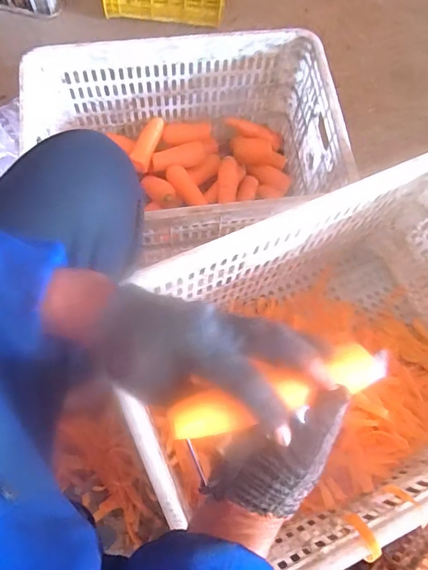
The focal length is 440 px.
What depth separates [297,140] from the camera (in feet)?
3.067

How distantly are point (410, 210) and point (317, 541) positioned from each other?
582 millimetres

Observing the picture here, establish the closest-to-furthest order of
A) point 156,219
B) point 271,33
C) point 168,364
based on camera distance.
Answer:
point 168,364 → point 156,219 → point 271,33

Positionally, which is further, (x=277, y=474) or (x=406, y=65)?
(x=406, y=65)

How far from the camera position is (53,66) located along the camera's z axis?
0.791 m

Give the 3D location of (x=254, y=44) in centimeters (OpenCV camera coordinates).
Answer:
(7.1, -42.9, 82.5)

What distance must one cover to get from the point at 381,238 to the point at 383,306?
14.0 cm

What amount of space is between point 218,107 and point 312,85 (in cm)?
20.4

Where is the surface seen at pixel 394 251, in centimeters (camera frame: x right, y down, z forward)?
(37.3, -6.5, 93.1)

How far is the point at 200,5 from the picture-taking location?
112.8 centimetres

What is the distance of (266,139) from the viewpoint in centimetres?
100.0

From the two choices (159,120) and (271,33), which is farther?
(159,120)

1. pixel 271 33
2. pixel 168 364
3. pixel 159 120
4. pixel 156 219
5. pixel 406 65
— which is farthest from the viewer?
pixel 406 65

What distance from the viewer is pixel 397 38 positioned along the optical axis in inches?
47.04

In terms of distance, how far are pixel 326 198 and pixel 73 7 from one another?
1023 mm

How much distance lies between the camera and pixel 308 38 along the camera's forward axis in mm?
824

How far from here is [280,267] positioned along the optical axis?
82.5cm

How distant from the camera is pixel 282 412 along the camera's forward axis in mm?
281

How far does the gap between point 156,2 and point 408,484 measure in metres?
1.176

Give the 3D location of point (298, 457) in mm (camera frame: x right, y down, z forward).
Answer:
(62, 128, 318)

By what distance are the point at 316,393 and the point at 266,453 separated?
63 millimetres

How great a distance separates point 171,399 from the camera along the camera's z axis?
301mm

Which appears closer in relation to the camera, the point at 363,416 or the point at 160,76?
the point at 363,416
